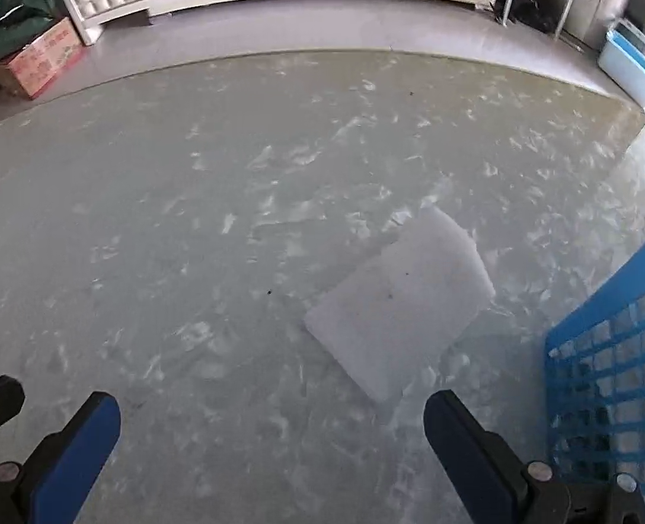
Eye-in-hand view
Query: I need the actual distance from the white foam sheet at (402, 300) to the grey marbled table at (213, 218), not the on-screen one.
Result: 0.108 m
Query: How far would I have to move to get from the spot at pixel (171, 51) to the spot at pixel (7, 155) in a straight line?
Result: 0.956 m
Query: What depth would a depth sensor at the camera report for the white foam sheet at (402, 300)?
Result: 0.167 m
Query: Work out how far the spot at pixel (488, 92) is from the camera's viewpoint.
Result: 0.247 m
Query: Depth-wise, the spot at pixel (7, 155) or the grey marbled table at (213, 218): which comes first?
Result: the grey marbled table at (213, 218)
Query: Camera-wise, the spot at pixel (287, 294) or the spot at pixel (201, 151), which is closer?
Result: the spot at pixel (287, 294)
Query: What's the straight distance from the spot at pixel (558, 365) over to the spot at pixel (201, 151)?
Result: 0.238 m
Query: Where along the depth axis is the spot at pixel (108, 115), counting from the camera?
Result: 0.237 m
